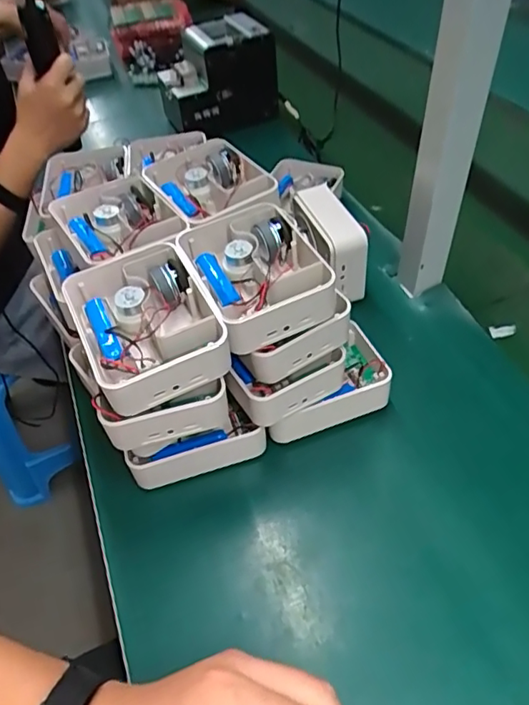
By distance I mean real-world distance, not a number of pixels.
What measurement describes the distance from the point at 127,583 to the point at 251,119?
2.743 feet

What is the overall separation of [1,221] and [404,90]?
78.6 cm

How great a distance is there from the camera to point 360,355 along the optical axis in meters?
0.59

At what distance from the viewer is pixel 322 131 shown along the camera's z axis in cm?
100.3

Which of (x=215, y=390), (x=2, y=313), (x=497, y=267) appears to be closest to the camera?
(x=215, y=390)

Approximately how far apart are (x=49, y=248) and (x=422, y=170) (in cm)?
39.4

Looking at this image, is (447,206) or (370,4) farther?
(370,4)

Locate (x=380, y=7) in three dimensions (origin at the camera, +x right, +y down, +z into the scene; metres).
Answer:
(0.202, -0.599, 0.944)

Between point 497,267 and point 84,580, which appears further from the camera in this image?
point 84,580

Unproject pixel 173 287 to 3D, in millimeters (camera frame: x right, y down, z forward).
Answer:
(-75, -54, 449)

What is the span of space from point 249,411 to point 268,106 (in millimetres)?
760

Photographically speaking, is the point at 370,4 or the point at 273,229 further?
the point at 370,4

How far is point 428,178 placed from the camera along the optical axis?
0.55m

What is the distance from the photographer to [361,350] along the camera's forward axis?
585 millimetres

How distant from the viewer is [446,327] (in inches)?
24.41

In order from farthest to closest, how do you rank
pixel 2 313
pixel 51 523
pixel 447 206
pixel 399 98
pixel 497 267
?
pixel 51 523 > pixel 399 98 > pixel 2 313 > pixel 497 267 > pixel 447 206

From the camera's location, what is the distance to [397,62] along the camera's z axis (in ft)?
3.38

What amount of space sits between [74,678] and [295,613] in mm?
171

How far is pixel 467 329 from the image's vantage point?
0.62 meters

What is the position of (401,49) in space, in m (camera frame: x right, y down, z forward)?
(0.257, -0.568, 1.021)

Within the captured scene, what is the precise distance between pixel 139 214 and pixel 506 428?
0.41m

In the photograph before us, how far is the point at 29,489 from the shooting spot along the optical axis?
4.127 ft

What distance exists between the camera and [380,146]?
3.602 ft
